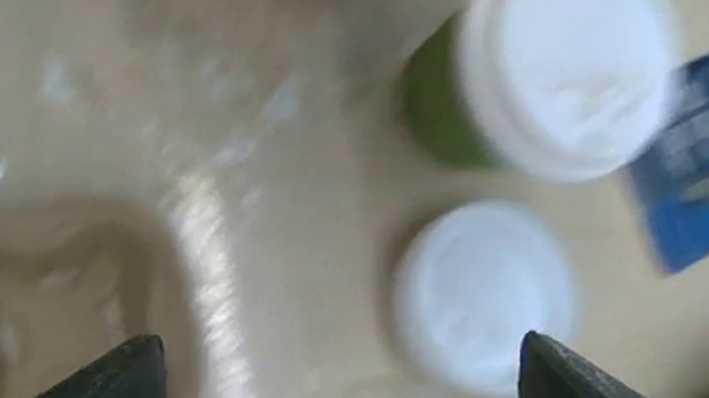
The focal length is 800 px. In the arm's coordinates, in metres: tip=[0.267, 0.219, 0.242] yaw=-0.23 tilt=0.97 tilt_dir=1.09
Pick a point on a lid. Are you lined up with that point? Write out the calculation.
Lid: at (484, 279)
Where the gripper would land if lowered straight down: (191, 321)
Gap right in the picture ~ 0.143 m
Gap up in the picture ~ 0.018 m
Picture right, in the arm's axes = (cos(yaw), sin(yaw)) = (cos(-0.23), sin(-0.23)) = (0.974, -0.228)
Picture up, in the arm's axes = (-sin(yaw), cos(yaw)) = (0.228, 0.974)
Move = gap right * picture right + gap up * picture up = 0.143 * (0.974, -0.228) + 0.018 * (0.228, 0.974) = (0.143, -0.015) m
New position = tip + move = (0.267, 0.219) + (0.143, -0.015) = (0.410, 0.204) m
Distance to move = sqrt(0.143**2 + (-0.015)**2) = 0.144 m
Lined up (within 0.02 m)? 0.144 >= 0.02, so no
